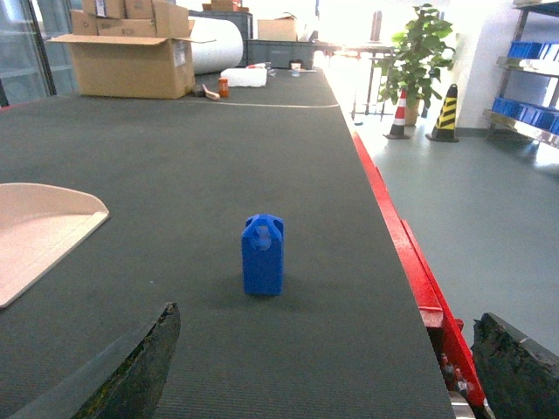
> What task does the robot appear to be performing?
The gripper appears to be approaching a small object on the work surface in order to pick it up.
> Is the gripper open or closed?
It is open.
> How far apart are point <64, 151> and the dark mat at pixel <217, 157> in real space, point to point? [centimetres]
roughly 39.6 cm
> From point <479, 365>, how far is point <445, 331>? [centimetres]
Just about 33.1 cm.
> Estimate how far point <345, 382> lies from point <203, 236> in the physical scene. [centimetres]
My estimate is 30.8 cm.
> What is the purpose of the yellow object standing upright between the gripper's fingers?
The upright object there is blue, not yellow.
